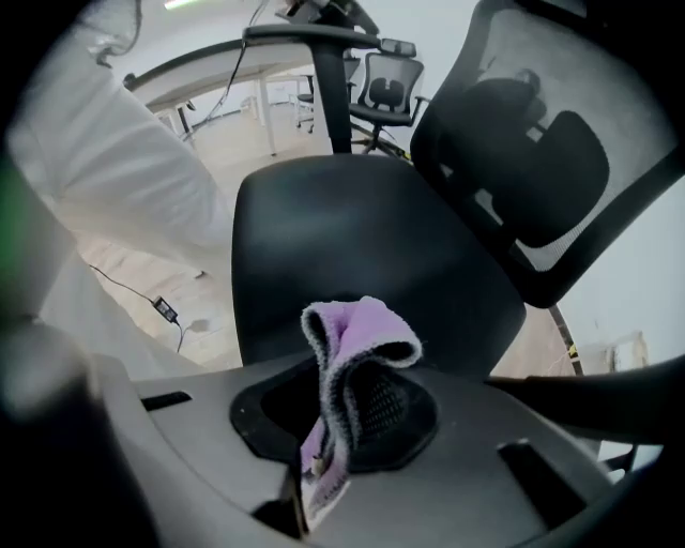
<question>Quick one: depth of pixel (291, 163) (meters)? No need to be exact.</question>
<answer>approximately 0.29 meters</answer>
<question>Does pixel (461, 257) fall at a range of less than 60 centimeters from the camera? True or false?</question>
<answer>true</answer>
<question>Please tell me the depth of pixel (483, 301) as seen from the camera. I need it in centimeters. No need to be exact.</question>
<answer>approximately 21 centimeters</answer>
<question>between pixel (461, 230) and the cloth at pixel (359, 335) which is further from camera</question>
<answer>pixel (461, 230)</answer>
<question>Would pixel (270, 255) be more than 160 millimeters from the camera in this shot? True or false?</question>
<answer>true</answer>
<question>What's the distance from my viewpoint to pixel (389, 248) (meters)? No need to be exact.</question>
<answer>approximately 0.23 meters</answer>
